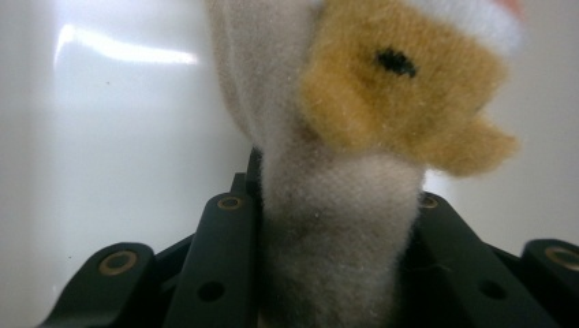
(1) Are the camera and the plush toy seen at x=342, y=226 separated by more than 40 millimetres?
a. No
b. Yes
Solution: b
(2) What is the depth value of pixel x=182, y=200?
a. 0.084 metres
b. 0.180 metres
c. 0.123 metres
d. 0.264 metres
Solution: c
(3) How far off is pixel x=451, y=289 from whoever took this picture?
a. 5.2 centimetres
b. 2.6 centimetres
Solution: a
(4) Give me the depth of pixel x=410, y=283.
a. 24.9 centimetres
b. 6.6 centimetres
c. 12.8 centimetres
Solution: b
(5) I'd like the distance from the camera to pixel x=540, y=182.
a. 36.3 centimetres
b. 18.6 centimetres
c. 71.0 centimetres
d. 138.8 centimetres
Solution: b
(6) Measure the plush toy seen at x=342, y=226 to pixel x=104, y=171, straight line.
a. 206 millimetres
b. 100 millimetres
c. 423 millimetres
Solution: b
